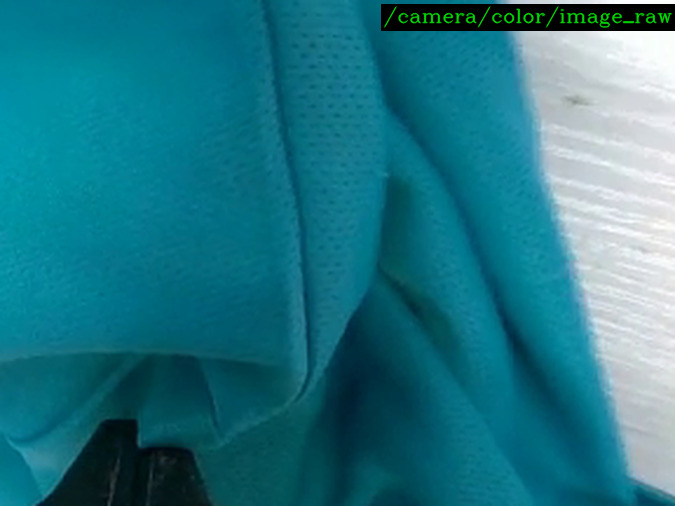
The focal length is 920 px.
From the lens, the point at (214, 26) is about 112 mm away.
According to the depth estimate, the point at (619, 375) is 172 mm from the camera.
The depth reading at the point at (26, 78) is 119 mm.
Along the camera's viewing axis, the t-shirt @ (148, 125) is 116 mm out.
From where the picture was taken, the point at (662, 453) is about 176 mm away.
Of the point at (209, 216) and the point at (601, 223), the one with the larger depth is the point at (601, 223).
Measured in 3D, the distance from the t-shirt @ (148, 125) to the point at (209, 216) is 14 mm.
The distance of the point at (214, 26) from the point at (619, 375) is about 101 mm.
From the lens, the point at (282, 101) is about 117 mm away.
